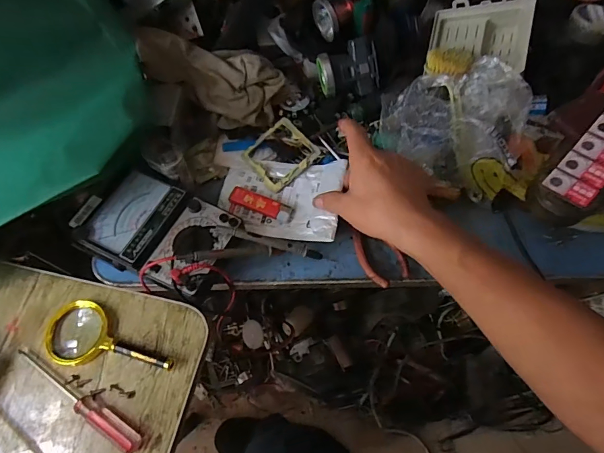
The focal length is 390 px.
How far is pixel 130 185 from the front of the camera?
491 millimetres

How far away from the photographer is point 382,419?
0.772 m

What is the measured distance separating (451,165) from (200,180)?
335 mm

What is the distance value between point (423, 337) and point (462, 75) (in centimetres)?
50.1

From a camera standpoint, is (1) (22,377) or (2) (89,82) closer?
(1) (22,377)

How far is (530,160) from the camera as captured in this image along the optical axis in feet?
1.659

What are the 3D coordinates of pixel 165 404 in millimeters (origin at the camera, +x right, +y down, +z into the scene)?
(-140, 184, 401)

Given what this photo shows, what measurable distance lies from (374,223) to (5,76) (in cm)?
47.6

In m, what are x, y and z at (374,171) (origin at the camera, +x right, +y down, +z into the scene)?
(0.072, -0.054, 0.388)

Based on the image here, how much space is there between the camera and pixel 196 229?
0.460 m

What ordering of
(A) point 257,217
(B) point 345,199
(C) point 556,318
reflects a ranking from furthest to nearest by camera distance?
(A) point 257,217 > (B) point 345,199 > (C) point 556,318

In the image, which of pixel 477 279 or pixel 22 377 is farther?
pixel 22 377

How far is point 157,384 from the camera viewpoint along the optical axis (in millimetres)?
412

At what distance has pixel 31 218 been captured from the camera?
660 mm

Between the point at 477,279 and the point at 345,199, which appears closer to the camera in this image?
the point at 477,279

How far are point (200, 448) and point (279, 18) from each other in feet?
2.675

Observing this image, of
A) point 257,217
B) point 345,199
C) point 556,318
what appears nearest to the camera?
point 556,318

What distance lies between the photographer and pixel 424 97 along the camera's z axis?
51.3 cm

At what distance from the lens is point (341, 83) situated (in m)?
0.538

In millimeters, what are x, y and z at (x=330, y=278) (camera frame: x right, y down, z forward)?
(35, 63, 470)

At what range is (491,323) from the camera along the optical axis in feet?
1.135

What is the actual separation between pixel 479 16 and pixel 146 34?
1.505 feet

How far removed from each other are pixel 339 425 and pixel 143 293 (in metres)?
0.550
